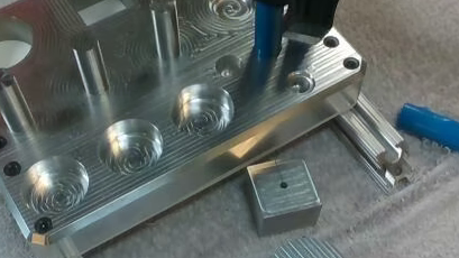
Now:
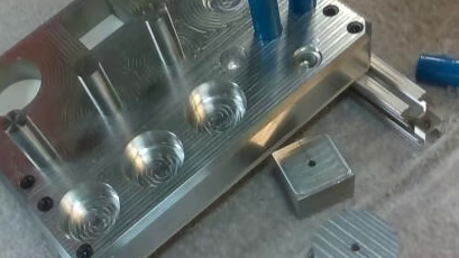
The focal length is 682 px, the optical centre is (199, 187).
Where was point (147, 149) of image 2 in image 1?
[126, 136]
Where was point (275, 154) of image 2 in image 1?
[250, 168]
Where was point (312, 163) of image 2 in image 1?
[284, 184]
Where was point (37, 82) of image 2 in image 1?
[27, 45]
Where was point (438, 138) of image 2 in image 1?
[405, 186]
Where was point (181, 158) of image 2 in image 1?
[158, 153]
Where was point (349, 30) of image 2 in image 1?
[345, 65]
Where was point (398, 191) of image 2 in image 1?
[359, 229]
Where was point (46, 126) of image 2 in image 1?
[28, 91]
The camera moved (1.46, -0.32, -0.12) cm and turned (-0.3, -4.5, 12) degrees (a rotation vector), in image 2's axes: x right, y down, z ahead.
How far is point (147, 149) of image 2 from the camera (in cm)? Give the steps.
In image 1: (126, 136)
Lens distortion: small
Without the rotation = (126, 136) rotated by (0.3, 4.5, -12) degrees = (170, 143)
Disparity in x = 170 - 147 = 23 px
Pixels from centre = 170 - 199 = -29 px
Depth = (focal length * move right - pixels from centre * move ahead) / disparity = (682 * 1.46 - (-29) * (-0.12)) / 23 = (995.72 - 3.48) / 23 = 992.24 / 23 = 43.1 cm
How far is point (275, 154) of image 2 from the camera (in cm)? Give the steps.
In image 1: (250, 168)
Lens distortion: small
Without the rotation = (250, 168) rotated by (0.3, 4.5, -12) degrees = (298, 148)
Disparity in x = 298 - 275 = 23 px
Pixels from centre = 298 - 199 = 99 px
Depth = (focal length * move right - pixels from centre * move ahead) / disparity = (682 * 1.46 - 99 * (-0.12)) / 23 = (995.72 - (-11.88)) / 23 = 1007.6 / 23 = 43.8 cm
